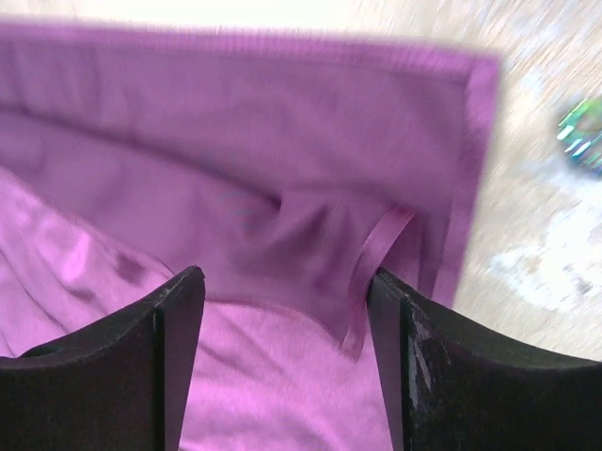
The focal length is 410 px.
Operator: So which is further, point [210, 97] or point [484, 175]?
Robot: Looks like point [210, 97].
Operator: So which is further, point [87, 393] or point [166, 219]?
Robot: Looks like point [166, 219].
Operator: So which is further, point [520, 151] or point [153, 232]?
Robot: Looks like point [153, 232].
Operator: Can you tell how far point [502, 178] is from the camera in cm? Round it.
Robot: Close to 15cm.
